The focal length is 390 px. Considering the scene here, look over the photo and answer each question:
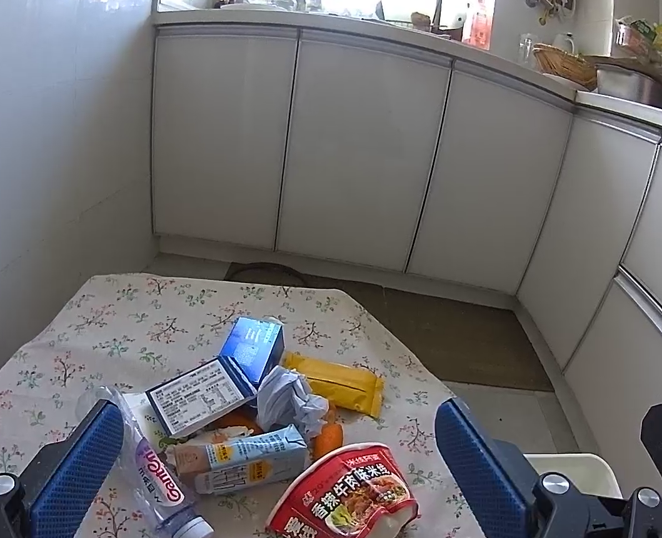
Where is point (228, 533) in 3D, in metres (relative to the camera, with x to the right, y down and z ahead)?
(-0.084, 0.231, 0.272)

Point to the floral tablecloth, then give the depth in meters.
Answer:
(94, 338), 0.438 meters

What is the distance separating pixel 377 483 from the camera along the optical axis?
293mm

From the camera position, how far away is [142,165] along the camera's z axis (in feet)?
3.20

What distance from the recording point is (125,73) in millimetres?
762

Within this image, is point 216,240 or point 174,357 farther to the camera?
point 216,240

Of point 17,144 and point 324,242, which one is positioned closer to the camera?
point 17,144

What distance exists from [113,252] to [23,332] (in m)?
0.38

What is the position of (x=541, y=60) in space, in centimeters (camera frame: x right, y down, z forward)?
(68.5, -66.3, 96.2)

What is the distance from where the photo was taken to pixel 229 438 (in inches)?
13.29

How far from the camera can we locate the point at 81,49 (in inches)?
22.26

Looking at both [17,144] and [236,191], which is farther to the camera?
[236,191]

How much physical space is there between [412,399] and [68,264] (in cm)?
72.7

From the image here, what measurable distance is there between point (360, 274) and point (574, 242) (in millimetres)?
652

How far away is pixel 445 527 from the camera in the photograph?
0.31 metres

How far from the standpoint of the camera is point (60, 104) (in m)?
0.56

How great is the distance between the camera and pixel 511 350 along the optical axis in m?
1.04

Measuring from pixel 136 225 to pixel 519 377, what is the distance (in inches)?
45.52
